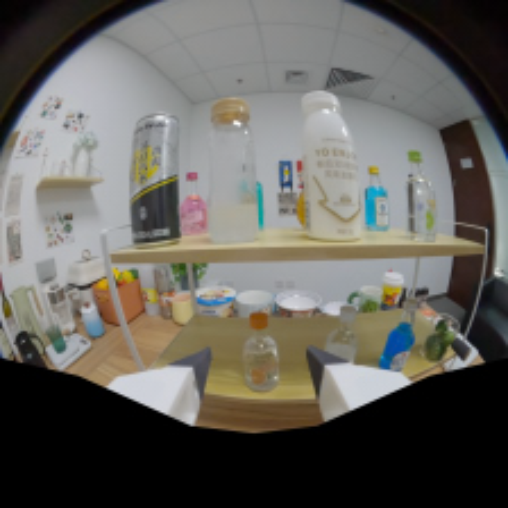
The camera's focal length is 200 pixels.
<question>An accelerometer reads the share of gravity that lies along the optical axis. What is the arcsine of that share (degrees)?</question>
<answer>Approximately 11 degrees.</answer>
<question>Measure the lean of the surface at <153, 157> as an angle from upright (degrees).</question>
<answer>Approximately 0 degrees.</answer>
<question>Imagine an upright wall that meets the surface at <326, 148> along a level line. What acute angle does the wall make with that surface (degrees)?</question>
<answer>Approximately 3 degrees.</answer>
